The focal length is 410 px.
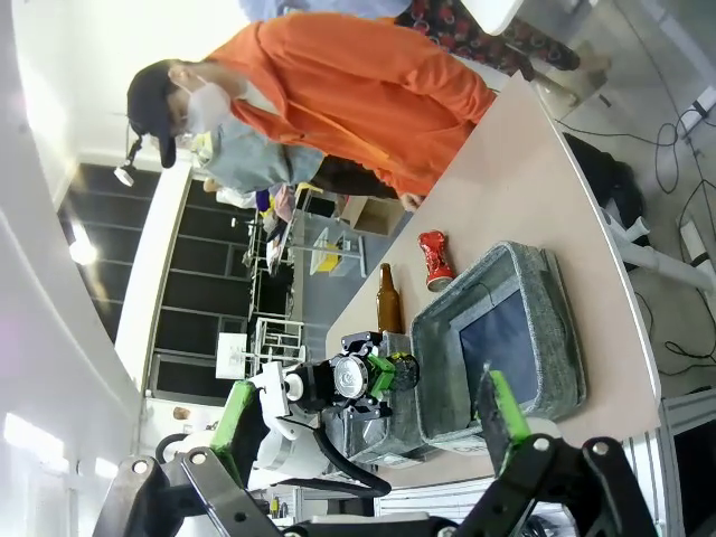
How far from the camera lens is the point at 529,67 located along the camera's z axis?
135.8 centimetres

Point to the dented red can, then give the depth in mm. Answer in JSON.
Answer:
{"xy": [436, 258], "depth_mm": 755}

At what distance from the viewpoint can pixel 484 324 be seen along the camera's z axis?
62.4 centimetres

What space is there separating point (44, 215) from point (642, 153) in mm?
3215

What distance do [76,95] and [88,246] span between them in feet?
6.358

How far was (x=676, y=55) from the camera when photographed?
3.016 ft

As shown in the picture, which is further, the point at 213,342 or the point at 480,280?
the point at 213,342

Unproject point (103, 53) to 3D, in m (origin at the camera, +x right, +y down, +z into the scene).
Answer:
(-2.837, -2.475, 3.390)

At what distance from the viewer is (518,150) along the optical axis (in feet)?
1.972

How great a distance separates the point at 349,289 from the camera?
372.5cm

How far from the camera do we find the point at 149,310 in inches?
213.41

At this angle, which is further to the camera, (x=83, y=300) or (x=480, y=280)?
(x=83, y=300)

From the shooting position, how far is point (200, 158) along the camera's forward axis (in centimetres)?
160.5

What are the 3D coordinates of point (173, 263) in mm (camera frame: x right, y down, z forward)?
(-3001, -197, 6147)

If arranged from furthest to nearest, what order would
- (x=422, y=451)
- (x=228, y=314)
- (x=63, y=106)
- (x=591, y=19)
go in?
(x=228, y=314), (x=63, y=106), (x=591, y=19), (x=422, y=451)

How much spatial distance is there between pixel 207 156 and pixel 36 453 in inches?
92.95

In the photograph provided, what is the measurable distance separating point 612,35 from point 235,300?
5.974m

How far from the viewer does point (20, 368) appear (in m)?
1.865
